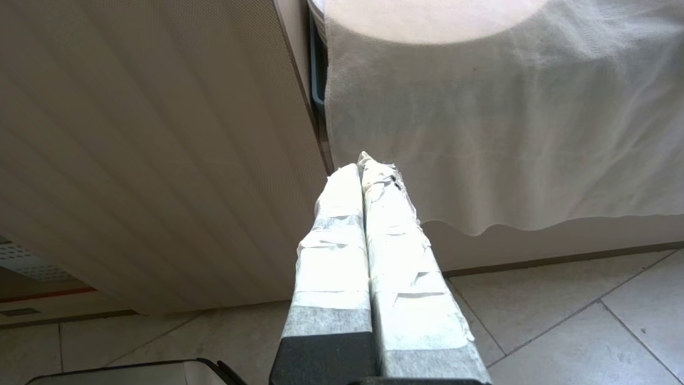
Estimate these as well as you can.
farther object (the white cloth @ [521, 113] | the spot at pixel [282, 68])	the white cloth @ [521, 113]
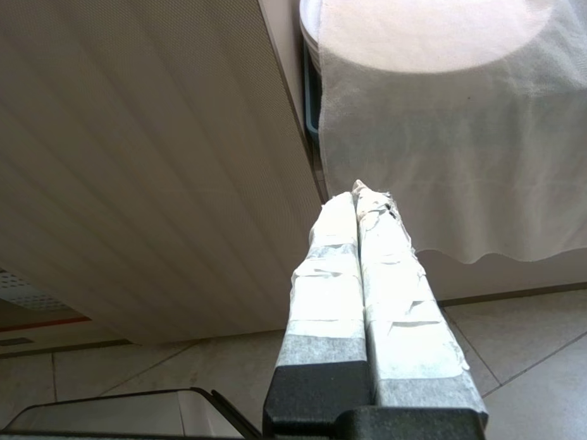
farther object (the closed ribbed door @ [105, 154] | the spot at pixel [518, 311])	the spot at pixel [518, 311]
